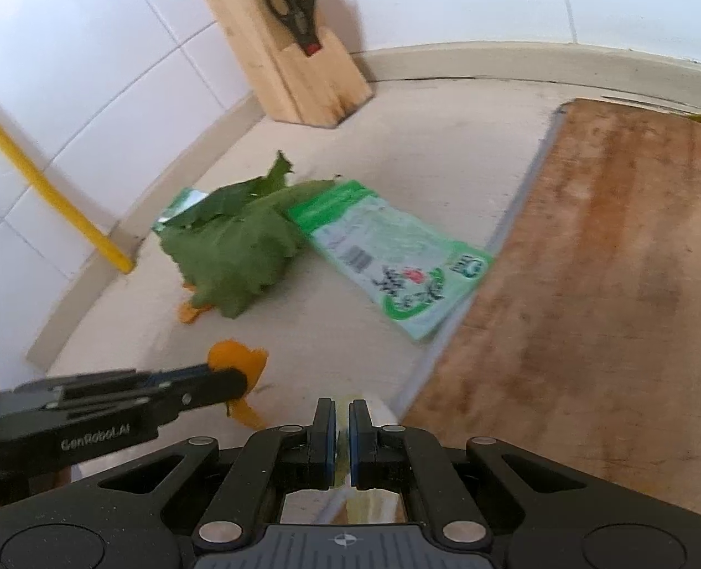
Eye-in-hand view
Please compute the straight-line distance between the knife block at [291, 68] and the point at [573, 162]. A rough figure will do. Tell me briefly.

About 318 millimeters apart.

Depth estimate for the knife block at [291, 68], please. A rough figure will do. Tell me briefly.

It's about 415 millimeters away.

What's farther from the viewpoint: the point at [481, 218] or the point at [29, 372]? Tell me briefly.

The more distant is the point at [29, 372].

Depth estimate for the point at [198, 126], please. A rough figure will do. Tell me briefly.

Estimated at 536 millimeters.

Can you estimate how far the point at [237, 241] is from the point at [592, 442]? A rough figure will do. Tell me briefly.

approx 266 millimeters

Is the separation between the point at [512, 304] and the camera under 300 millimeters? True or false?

True.

